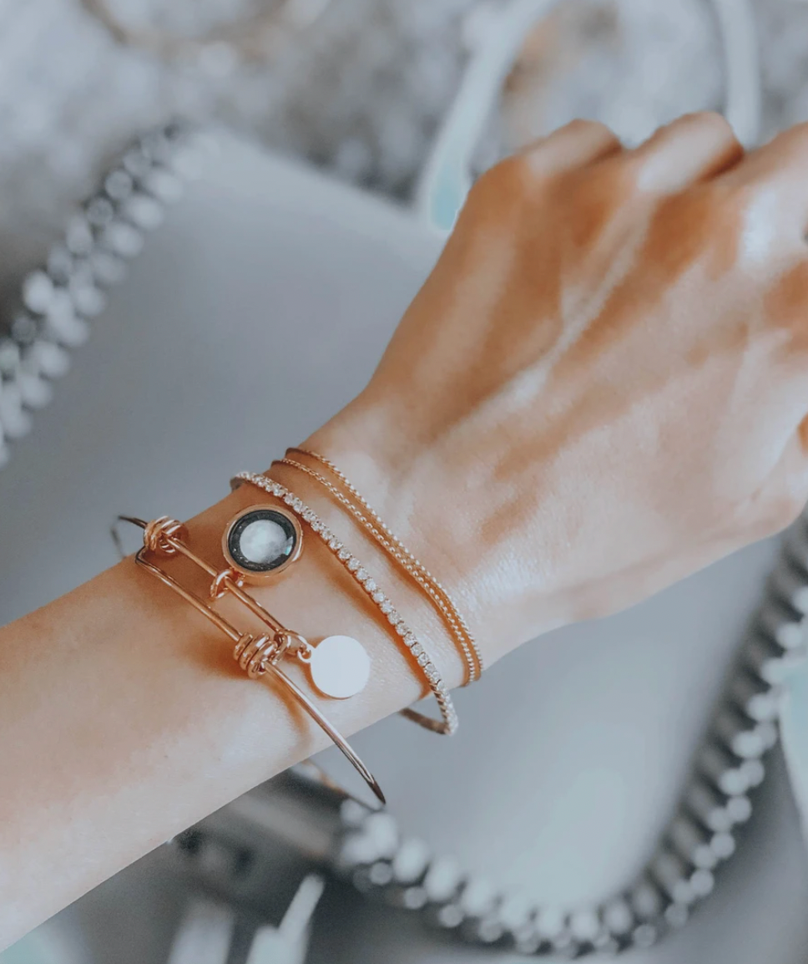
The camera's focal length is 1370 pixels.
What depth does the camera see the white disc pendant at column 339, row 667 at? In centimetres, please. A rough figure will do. roughly 23 centimetres
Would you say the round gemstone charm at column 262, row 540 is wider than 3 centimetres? nope
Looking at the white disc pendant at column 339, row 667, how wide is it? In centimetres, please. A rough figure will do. roughly 1 centimetre
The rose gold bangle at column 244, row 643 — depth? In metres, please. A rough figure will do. roughly 0.23 metres
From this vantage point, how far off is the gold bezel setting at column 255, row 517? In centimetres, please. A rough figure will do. roughly 24 centimetres
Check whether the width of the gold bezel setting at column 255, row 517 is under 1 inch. yep
